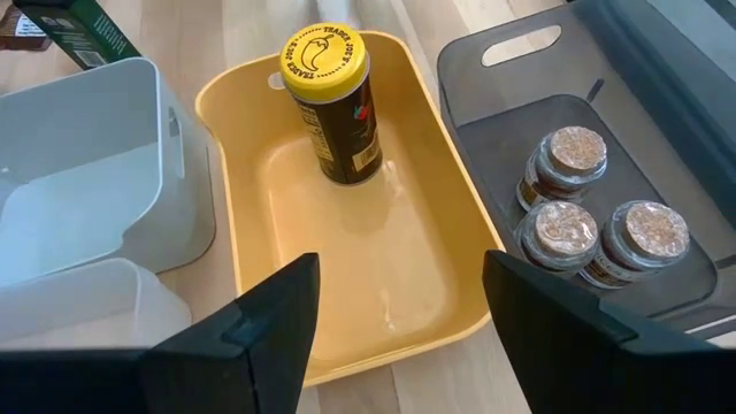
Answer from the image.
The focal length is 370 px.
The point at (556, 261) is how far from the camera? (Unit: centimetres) 19.4
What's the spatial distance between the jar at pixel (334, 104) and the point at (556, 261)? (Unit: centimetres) 14.6
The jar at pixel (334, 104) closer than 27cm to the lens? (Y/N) Y
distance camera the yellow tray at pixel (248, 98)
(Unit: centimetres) 26.8
